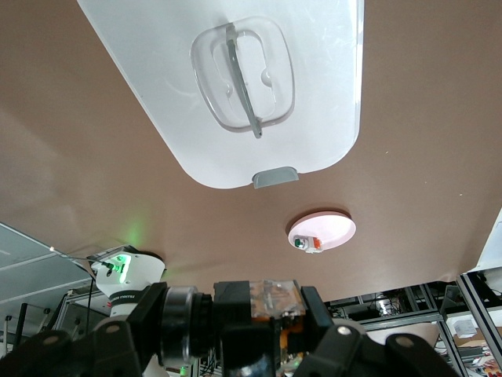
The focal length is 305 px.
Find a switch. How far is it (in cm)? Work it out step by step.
Location: (317, 244)
Endpoints: (294, 243), (321, 246)
Size in the image = √((321 - 294)² + (246 - 243)²) = 27 px
True size ≈ 8.0 cm
Distance from the camera = focal length × true size / size in the image = 305 × 8.0 / 27 = 90.4 cm
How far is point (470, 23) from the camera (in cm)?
42.8
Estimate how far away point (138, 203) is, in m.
0.708
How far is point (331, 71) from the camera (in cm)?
30.9
